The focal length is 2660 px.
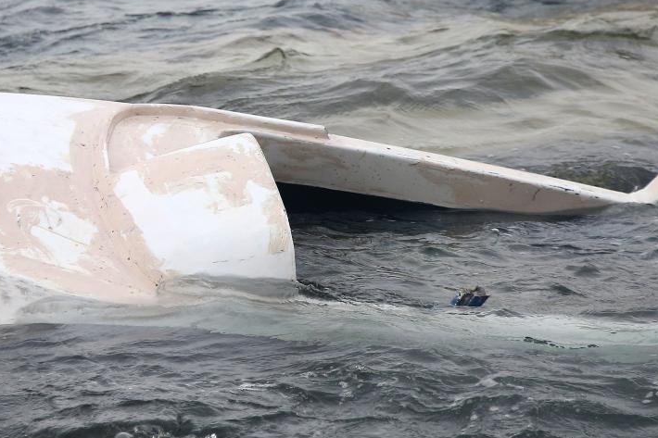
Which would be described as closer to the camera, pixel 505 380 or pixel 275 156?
pixel 505 380

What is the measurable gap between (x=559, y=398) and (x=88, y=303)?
1.44 meters

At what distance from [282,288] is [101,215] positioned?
1.91ft

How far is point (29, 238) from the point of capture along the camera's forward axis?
7.30 m

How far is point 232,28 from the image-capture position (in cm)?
1462

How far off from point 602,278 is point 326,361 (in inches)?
66.8

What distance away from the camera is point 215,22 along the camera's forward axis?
48.9 feet

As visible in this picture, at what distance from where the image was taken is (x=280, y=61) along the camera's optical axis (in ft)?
43.7

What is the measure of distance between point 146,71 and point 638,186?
3.70 metres

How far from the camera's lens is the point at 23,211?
7446 mm

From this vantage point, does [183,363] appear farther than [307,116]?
No

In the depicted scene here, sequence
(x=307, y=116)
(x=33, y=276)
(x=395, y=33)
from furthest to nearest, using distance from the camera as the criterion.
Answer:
(x=395, y=33) > (x=307, y=116) > (x=33, y=276)

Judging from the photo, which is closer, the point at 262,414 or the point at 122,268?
the point at 262,414

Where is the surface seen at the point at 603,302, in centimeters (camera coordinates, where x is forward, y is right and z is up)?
(767, 78, -24)

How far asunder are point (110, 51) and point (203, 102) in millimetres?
1954

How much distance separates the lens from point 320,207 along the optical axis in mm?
9043

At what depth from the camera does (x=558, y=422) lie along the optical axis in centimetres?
600

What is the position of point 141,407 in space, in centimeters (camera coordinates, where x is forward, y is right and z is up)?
(614, -43, -44)

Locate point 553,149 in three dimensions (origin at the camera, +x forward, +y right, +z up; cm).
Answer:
(1090, 91, 28)

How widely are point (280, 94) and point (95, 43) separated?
221 cm

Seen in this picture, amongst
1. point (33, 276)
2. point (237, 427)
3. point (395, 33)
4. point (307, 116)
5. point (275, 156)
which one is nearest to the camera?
point (237, 427)

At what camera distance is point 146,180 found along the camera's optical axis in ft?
25.2

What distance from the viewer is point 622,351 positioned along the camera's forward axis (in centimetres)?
671
